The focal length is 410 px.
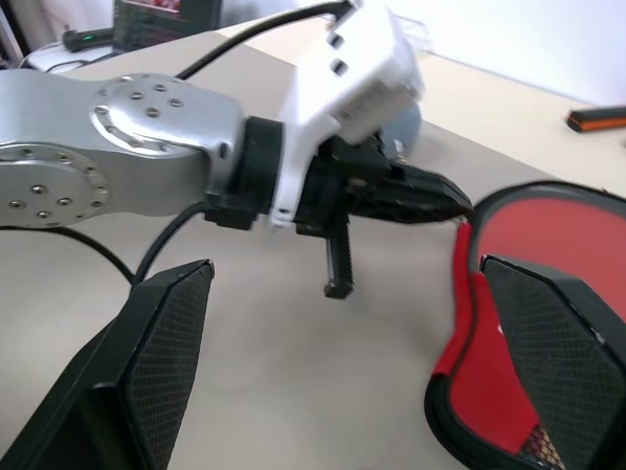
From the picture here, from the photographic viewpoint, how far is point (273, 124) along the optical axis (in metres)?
0.20

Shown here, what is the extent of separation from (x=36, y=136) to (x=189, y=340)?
12.2 cm

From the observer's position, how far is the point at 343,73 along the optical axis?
165 millimetres

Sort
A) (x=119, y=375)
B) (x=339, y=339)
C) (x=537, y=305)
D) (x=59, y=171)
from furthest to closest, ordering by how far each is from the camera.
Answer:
1. (x=339, y=339)
2. (x=59, y=171)
3. (x=537, y=305)
4. (x=119, y=375)

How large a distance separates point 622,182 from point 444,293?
26.5 centimetres

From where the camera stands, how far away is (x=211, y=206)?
0.668ft

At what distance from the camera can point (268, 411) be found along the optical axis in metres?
0.23

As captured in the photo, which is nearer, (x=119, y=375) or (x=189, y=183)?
(x=119, y=375)

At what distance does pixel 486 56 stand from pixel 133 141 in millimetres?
616

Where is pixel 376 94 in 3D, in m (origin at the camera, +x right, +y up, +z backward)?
(0.025, 0.055, -0.162)

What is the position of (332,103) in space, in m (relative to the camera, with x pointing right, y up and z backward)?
(0.008, 0.053, -0.166)

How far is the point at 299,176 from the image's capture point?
0.19m

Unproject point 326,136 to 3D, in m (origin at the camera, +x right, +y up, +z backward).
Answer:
(0.006, 0.043, -0.179)

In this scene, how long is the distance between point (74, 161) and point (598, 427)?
0.18m

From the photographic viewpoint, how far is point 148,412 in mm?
66

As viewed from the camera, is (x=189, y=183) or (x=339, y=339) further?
(x=339, y=339)

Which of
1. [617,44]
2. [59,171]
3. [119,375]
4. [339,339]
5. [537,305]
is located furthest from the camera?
[617,44]

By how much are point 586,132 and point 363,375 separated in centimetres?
43.7

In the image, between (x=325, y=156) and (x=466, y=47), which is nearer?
(x=325, y=156)

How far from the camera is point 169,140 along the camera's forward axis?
17.6 centimetres

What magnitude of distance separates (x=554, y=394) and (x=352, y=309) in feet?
0.68

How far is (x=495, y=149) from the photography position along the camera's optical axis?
462 mm

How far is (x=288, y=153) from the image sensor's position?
18.7 centimetres
